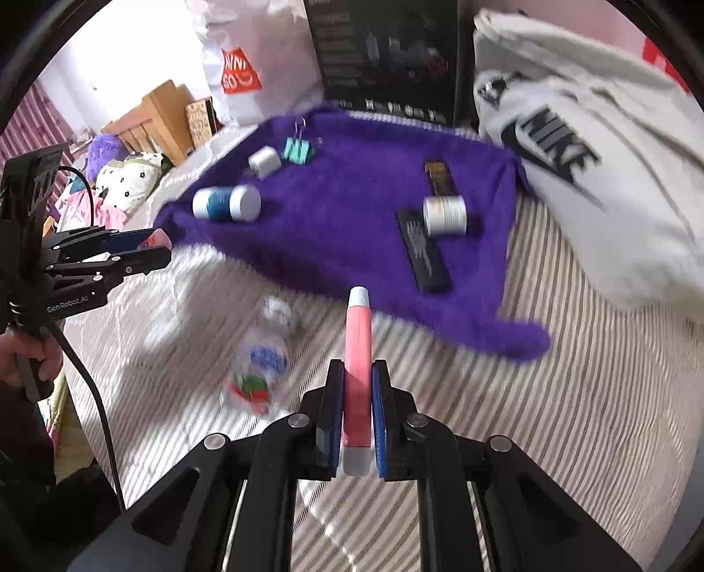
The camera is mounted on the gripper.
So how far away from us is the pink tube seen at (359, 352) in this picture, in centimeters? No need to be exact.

12

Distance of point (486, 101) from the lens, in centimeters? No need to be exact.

23

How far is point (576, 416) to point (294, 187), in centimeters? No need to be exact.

34

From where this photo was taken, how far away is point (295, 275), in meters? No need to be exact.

0.20

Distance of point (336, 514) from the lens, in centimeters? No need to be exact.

14

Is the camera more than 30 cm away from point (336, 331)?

No.

